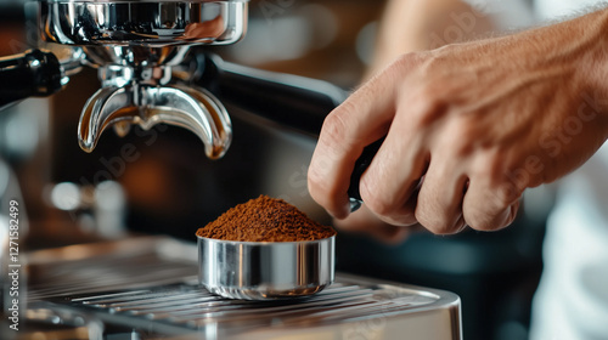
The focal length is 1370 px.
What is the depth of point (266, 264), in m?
0.585
